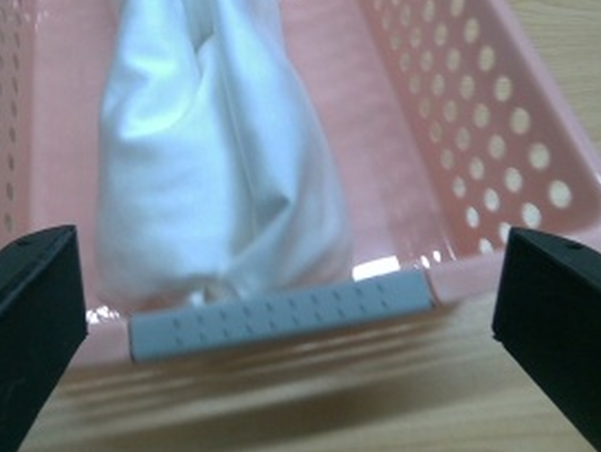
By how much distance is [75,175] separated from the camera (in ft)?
0.74

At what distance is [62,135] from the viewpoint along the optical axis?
0.23m

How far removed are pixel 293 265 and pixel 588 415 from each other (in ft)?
0.30

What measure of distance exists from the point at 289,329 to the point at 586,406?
0.06 metres

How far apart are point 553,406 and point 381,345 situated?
2.82 inches

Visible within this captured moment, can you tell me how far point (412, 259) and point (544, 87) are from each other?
0.294 ft

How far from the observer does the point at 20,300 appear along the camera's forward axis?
6.7 centimetres

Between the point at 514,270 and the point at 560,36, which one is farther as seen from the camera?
the point at 560,36

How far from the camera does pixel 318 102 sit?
259 mm

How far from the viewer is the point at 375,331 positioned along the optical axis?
0.690ft

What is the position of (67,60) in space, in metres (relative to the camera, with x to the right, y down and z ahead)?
(-0.131, -0.093, 0.253)

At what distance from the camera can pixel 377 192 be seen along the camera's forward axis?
23.8 cm

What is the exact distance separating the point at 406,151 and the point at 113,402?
7.09 inches

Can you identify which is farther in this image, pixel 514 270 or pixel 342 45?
pixel 342 45

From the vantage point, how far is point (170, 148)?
0.482 feet

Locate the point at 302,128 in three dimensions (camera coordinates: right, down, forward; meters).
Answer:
(0.000, -0.032, 0.159)

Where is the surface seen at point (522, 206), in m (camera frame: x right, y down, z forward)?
(0.080, -0.007, 0.182)

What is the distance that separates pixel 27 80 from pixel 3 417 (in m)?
0.23

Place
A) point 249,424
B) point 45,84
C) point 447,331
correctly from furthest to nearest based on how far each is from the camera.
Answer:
point 45,84 → point 447,331 → point 249,424

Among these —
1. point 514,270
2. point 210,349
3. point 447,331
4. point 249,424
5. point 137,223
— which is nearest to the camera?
point 514,270

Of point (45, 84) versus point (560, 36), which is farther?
point (560, 36)

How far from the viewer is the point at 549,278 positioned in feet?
0.28

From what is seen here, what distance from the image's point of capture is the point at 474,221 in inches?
8.30
